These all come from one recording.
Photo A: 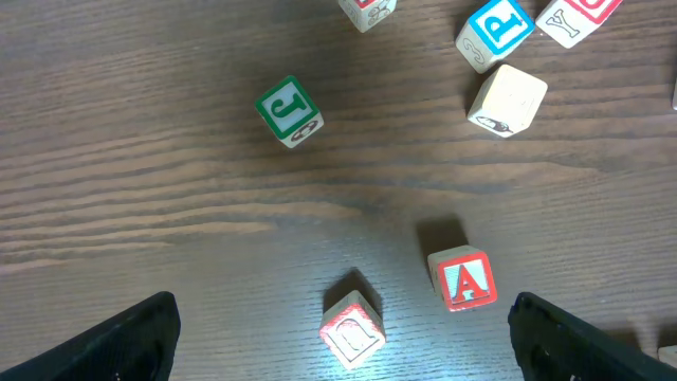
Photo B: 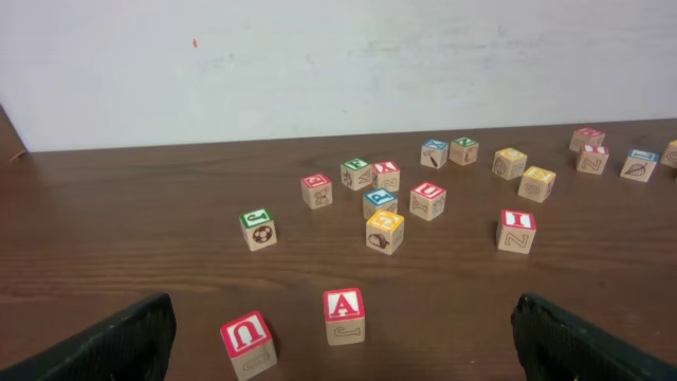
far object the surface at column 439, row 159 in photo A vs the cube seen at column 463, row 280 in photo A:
The surface at column 439, row 159 in photo A
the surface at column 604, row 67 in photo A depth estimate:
9.0 inches
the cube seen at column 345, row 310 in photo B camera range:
10.2 inches
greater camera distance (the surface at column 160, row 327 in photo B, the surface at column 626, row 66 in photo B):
The surface at column 626, row 66 in photo B
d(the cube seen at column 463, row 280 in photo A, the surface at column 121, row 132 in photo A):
9.8 inches
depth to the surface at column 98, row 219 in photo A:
9.5 inches
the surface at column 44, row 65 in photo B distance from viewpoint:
21.5 inches
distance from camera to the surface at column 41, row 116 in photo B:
23.2 inches
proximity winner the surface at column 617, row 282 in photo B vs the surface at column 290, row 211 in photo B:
The surface at column 617, row 282 in photo B
